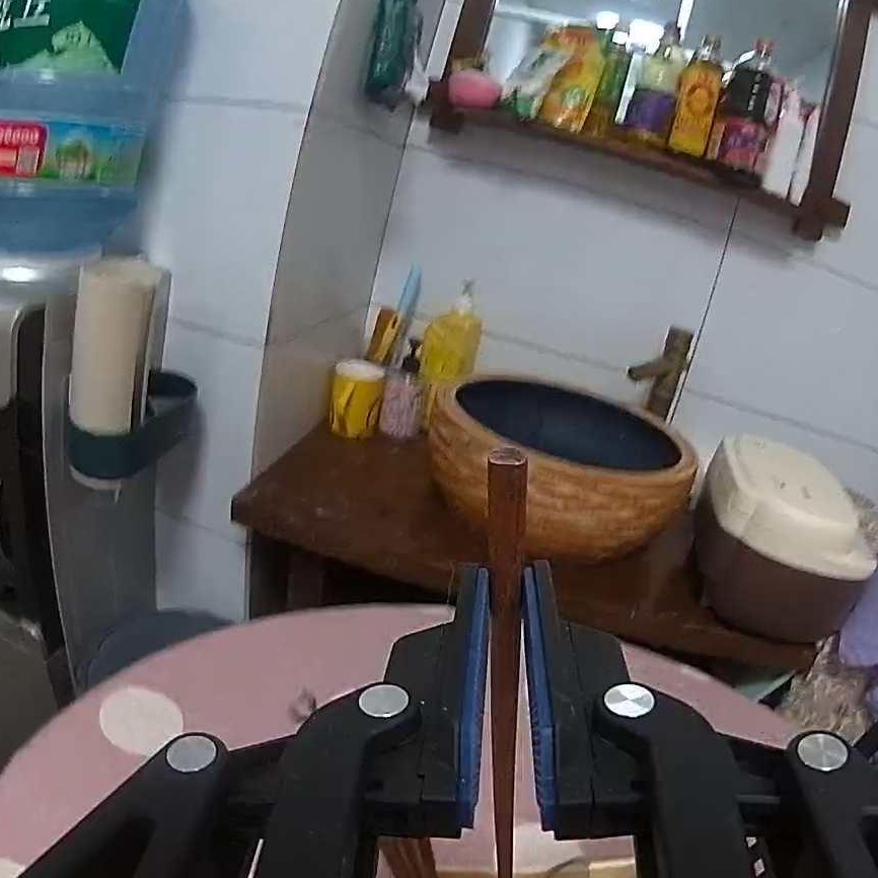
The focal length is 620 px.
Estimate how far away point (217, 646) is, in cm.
48.7
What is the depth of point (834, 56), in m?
0.86
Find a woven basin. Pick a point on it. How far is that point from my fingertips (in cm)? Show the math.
Where the fingertips would meet: at (505, 584), depth ≈ 13.1 cm
Woven basin: at (597, 486), depth ≈ 70.9 cm
Forward = object depth − fingertip depth = 70.9 − 13.1 = 57.8 cm
Right of the fingertips ≈ 10.5 cm
Down from the fingertips ≈ 3.8 cm
Distance = √(forward² + right² + down²) = √(57.8² + 10.5² + 3.8²) = 58.9 cm
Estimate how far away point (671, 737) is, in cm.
6.9
